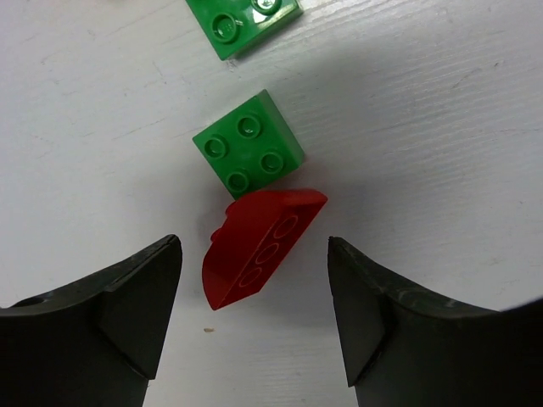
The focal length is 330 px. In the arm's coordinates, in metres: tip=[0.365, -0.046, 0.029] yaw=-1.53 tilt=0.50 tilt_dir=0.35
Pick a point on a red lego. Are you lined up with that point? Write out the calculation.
Red lego: pixel (266, 220)
Spot straight below the gripper: (253, 244)
Error right in the image ≈ 0.009 m
Error up in the image ≈ 0.020 m
Image right, in the arm's axes = (cos(yaw), sin(yaw)) = (cos(-1.53), sin(-1.53)) = (0.041, -0.999)
Image up, in the arm's axes = (-sin(yaw), cos(yaw)) = (0.999, 0.041)
Move = error right × image right + error up × image up = 0.009 × (0.041, -0.999) + 0.020 × (0.999, 0.041) = (0.020, -0.008) m
Goal = tip + move = (0.365, -0.046) + (0.020, -0.008) = (0.385, -0.054) m
Length of the move = √(0.020² + (-0.008)²) = 0.022 m
Lined up (within 0.02 m)? 0.022 ≥ 0.02, so no
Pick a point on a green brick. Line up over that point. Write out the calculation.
Green brick: pixel (251, 148)
Spot straight below the gripper: (253, 244)
Error right in the image ≈ 0.001 m
Error up in the image ≈ 0.044 m
Image right, in the arm's axes = (cos(yaw), sin(yaw)) = (cos(-1.53), sin(-1.53)) = (0.041, -0.999)
Image up, in the arm's axes = (-sin(yaw), cos(yaw)) = (0.999, 0.041)
Move = error right × image right + error up × image up = 0.001 × (0.041, -0.999) + 0.044 × (0.999, 0.041) = (0.044, 0.001) m
Goal = tip + move = (0.365, -0.046) + (0.044, 0.001) = (0.409, -0.045) m
Length of the move = √(0.044² + 0.001²) = 0.044 m
Lined up to begin with (within 0.02 m)? 0.044 ≥ 0.02, so no
